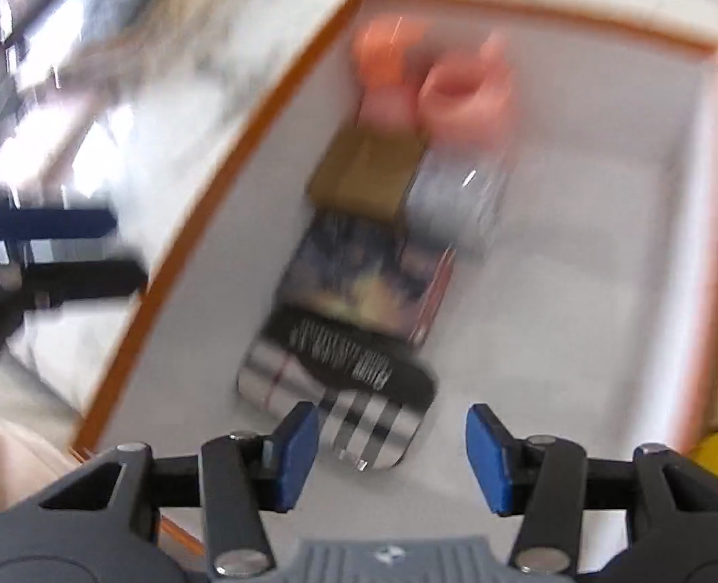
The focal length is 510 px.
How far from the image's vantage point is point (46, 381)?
1.197ft

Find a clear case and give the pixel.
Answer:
(461, 196)

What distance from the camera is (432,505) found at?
9.90 inches

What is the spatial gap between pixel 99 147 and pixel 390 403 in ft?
1.38

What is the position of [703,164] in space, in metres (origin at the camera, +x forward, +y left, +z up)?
(0.187, -0.154, 0.058)

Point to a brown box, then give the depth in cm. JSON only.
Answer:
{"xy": [365, 173], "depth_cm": 29.5}

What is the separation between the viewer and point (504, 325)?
0.927 ft

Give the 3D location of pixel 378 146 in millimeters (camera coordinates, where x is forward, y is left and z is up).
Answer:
(301, -11, 88)

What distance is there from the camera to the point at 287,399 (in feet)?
0.90

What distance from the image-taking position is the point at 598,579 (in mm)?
48

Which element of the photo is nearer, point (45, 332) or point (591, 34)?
point (591, 34)

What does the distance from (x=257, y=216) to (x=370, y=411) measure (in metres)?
0.12

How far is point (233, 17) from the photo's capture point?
20.30 inches

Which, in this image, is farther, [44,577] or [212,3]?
[212,3]

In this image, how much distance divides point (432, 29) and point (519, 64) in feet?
0.18

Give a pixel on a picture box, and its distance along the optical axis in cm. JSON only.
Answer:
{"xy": [365, 275], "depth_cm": 29.2}

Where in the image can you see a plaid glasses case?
[348,388]

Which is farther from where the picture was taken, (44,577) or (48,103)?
(48,103)

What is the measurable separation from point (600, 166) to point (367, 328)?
0.618ft

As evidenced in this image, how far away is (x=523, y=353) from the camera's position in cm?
27.2

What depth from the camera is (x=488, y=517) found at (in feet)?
0.79
